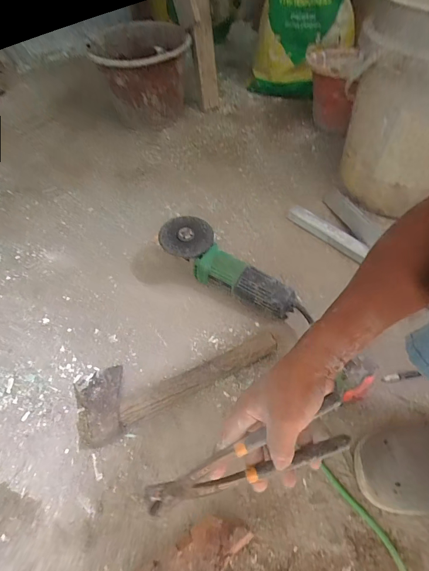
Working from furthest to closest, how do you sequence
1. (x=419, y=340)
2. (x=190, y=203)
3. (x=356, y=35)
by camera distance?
(x=356, y=35) → (x=190, y=203) → (x=419, y=340)

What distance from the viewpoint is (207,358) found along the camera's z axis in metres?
0.537

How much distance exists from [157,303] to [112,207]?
294 mm

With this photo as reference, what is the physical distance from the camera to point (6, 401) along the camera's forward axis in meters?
0.493

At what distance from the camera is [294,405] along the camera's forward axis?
0.989 feet

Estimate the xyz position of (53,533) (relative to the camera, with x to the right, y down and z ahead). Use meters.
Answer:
(-0.194, 0.300, 0.398)

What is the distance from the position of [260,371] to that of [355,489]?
0.634 feet

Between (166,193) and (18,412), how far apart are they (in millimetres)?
528

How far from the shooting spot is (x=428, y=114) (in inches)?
21.44

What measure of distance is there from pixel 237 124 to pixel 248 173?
0.217 meters

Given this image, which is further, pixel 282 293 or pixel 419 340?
pixel 282 293

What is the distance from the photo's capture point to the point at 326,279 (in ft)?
2.095

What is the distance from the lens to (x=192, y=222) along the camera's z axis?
0.604 meters

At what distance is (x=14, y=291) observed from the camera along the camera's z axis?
2.033 feet

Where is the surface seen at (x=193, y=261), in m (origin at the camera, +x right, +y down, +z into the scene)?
(-0.037, -0.044, 0.592)

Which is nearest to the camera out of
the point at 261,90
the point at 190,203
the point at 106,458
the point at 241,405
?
the point at 241,405

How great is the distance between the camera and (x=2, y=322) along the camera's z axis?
0.581m

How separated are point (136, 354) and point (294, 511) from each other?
31.4 cm

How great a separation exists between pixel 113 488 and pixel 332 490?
0.929 feet

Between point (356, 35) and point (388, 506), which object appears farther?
point (356, 35)

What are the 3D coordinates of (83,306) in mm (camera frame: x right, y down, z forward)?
(-240, 39, 605)

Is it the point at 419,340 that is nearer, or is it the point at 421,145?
the point at 419,340

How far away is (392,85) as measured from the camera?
54.6 cm
